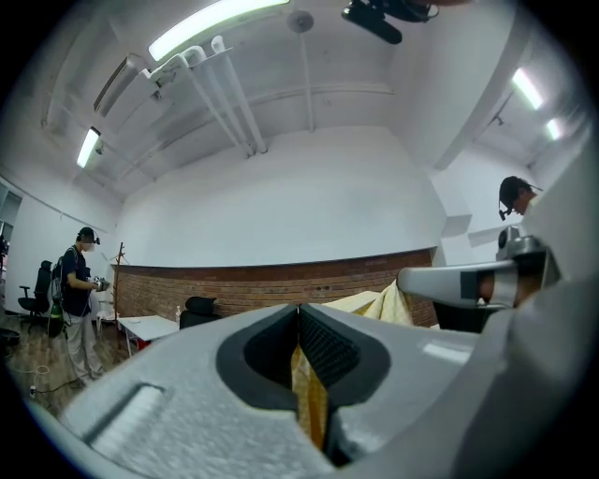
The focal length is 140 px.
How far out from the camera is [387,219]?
1141 mm

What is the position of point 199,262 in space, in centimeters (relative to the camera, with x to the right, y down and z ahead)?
(-103.6, 26.7, 126.8)

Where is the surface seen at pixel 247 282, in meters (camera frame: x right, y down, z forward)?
(-0.505, 0.436, 1.270)

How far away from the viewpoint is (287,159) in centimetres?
147.2

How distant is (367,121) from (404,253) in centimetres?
171.9

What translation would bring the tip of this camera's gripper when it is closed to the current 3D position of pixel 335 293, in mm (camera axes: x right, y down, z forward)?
(293, 434, 1035)

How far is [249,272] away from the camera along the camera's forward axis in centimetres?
129.2

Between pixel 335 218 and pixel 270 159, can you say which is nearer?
pixel 335 218

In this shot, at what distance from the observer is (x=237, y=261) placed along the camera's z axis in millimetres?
1217

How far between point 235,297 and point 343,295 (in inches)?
39.93

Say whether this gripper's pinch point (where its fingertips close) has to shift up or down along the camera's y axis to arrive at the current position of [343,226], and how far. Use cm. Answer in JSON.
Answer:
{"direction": "up", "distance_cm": 13.7}

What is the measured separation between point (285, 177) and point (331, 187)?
19.09 inches

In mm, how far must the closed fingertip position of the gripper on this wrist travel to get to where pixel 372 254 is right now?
1136

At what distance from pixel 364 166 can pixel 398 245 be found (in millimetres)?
876

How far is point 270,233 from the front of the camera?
1248 millimetres

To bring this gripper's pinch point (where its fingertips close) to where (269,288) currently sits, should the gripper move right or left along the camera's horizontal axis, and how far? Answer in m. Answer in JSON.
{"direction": "left", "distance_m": 0.294}

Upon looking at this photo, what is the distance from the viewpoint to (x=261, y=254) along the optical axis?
3.956 feet

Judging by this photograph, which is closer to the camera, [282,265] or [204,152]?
[282,265]

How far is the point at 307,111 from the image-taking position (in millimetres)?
1362

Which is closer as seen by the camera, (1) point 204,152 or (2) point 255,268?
(2) point 255,268

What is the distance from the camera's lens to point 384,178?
1.259 metres

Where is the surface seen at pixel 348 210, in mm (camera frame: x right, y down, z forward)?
(428, -228, 1210)

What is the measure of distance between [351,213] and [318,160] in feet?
2.312

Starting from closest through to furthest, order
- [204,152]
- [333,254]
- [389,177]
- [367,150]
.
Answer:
[333,254] < [389,177] < [367,150] < [204,152]

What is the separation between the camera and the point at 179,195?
5.270 ft

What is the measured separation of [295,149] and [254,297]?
1662 millimetres

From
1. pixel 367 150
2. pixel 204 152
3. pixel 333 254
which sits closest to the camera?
pixel 333 254
